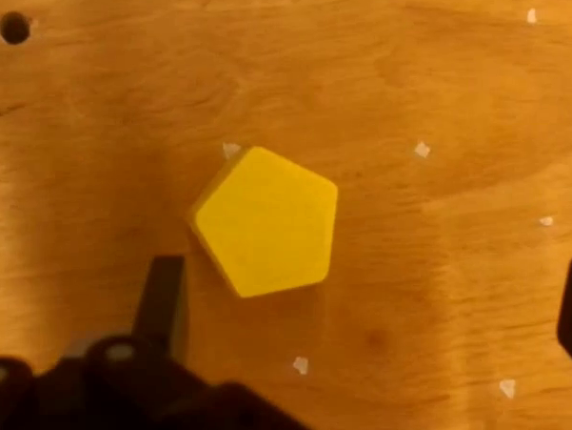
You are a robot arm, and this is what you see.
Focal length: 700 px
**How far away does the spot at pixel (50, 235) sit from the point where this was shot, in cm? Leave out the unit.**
22.3

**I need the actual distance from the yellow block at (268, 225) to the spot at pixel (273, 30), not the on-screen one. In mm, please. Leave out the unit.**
69

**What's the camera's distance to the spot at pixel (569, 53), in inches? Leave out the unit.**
10.0

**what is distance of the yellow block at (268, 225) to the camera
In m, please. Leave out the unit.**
0.214

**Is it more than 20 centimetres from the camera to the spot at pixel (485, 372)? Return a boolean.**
True

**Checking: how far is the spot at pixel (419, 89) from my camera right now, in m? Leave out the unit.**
0.244

